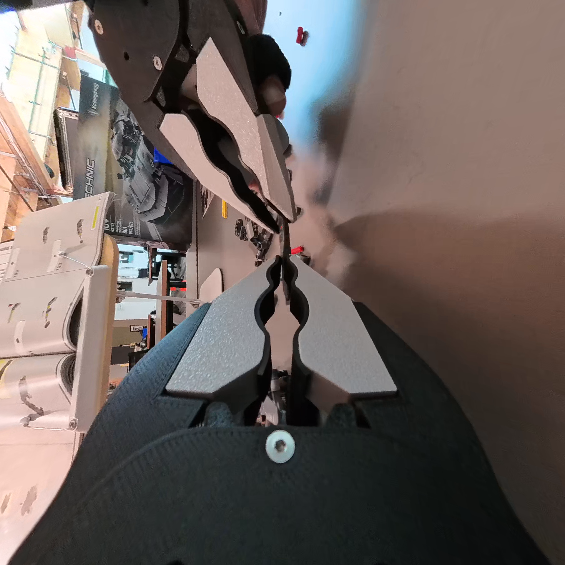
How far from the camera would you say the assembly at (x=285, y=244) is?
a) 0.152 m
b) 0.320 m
a)
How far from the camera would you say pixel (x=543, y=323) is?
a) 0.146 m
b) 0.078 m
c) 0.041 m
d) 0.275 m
b)
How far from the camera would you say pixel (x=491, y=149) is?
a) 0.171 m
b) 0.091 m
b)
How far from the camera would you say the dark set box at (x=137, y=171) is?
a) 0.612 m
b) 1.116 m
a)
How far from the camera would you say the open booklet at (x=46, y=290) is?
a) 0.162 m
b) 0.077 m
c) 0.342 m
c)
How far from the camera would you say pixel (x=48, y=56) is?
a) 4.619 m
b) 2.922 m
a)
